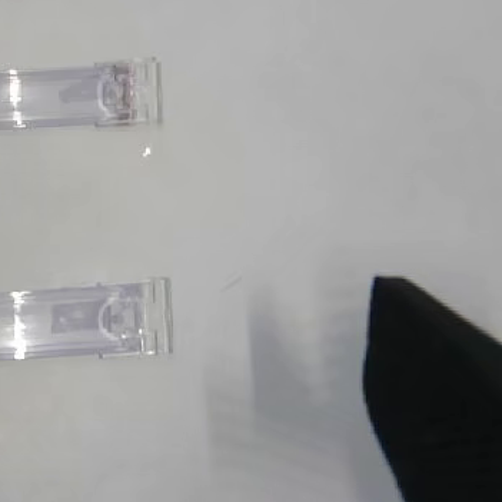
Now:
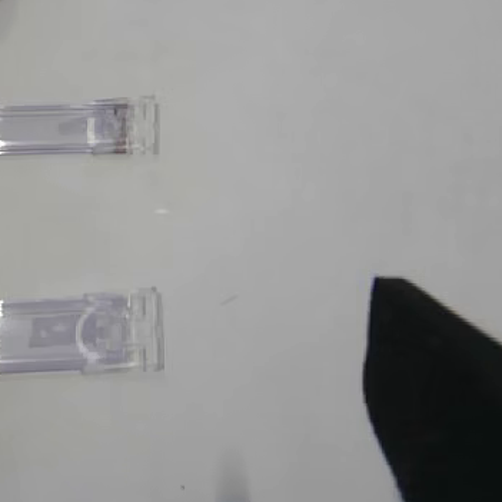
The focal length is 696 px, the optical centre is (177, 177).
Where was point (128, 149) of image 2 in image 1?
[131, 121]
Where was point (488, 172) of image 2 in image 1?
[496, 137]
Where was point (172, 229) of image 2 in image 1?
[177, 210]
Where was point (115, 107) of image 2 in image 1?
[115, 72]
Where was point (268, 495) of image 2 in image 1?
[265, 465]
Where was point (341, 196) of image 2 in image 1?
[344, 169]
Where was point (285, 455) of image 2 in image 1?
[281, 431]
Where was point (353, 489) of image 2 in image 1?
[339, 460]
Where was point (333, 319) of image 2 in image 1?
[330, 301]
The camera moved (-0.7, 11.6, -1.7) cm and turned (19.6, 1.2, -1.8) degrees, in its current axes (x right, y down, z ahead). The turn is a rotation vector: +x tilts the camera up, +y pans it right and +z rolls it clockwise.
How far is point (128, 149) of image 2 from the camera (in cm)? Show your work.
Same point in image 1: (131, 121)
Lens distortion: small
Corrected for the turn = (131, 121) rotated by (-19.6, -1.2, 1.8) degrees = (112, 362)
Disparity in y = 362 - 149 = 213 px
Pixels from centre = 362 - 177 = 185 px
Depth = (focal length * move down - pixels from centre * move ahead) / disparity = (696 * 11.6 - 185 * (-1.7)) / 213 = (8073.6 - (-314.5)) / 213 = 8388.1 / 213 = 39.4 cm
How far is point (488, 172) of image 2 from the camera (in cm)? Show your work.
Same point in image 1: (496, 137)
Lens distortion: small
Corrected for the turn = (496, 137) rotated by (-19.6, -1.2, 1.8) degrees = (489, 390)
Disparity in y = 390 - 172 = 218 px
Pixels from centre = 390 - 177 = 213 px
Depth = (focal length * move down - pixels from centre * move ahead) / disparity = (696 * 11.6 - 213 * (-1.7)) / 218 = (8073.6 - (-362.1)) / 218 = 8435.7 / 218 = 38.7 cm
